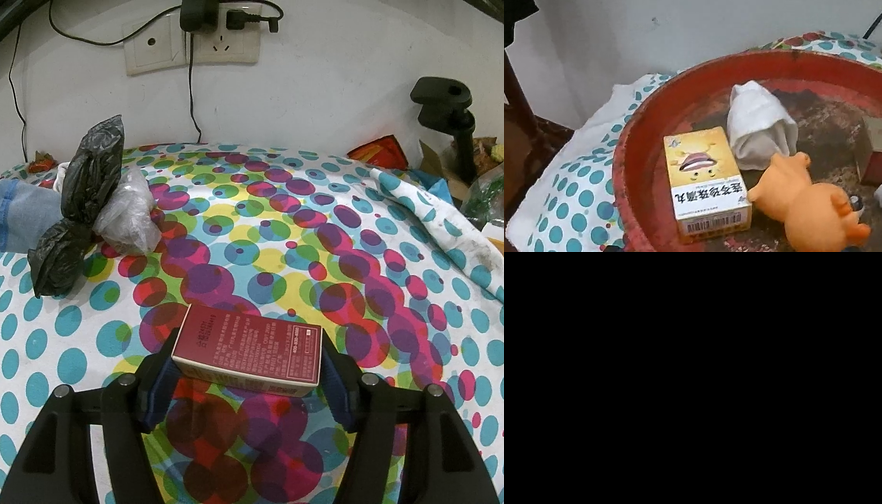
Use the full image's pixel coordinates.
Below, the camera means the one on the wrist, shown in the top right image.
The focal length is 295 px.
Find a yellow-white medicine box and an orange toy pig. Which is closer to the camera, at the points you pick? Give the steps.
Yellow-white medicine box: pixel (705, 182), depth ~ 20.5 cm
Orange toy pig: pixel (805, 204), depth ~ 17.2 cm
Depths: 17.2 < 20.5
Closer to the camera: orange toy pig
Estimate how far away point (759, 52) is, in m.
0.339
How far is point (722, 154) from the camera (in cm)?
22.5
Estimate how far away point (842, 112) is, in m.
0.315
